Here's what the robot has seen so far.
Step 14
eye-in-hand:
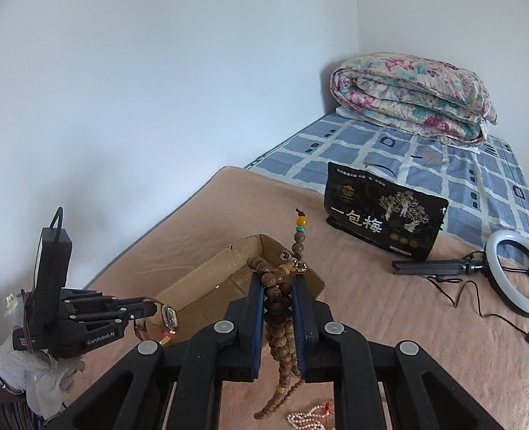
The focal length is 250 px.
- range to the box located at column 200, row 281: 16 in
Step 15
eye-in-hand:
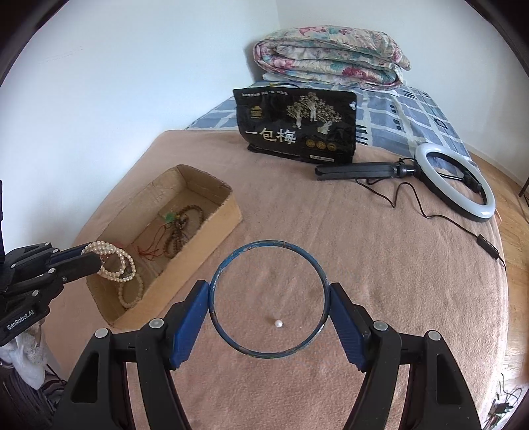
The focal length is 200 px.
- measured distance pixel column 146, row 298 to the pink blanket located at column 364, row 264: 11 in
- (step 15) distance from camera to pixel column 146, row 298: 8 in
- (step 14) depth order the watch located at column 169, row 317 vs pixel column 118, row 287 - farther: pixel column 118, row 287
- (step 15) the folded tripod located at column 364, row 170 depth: 13 in
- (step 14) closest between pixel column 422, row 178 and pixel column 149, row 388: pixel column 149, row 388
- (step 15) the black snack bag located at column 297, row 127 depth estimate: 13 in
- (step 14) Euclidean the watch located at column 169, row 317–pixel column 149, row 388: 10 in
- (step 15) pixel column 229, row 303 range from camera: 10 in
